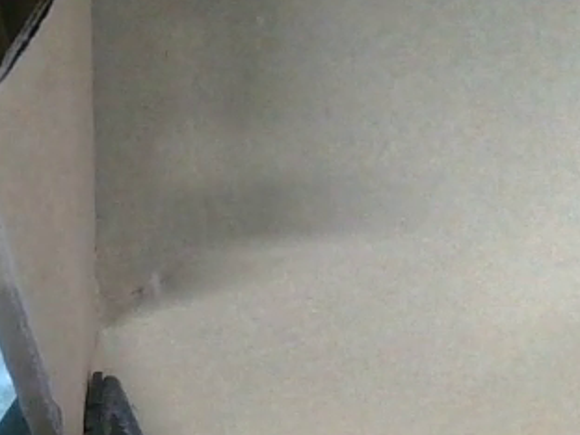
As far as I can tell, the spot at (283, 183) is 154 mm from the camera.
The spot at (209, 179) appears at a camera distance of 148 mm.
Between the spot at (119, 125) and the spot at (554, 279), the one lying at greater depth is the spot at (554, 279).
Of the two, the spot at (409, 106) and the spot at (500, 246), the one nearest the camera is the spot at (409, 106).
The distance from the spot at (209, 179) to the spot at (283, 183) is 14 mm.
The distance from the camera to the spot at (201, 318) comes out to 164 mm.
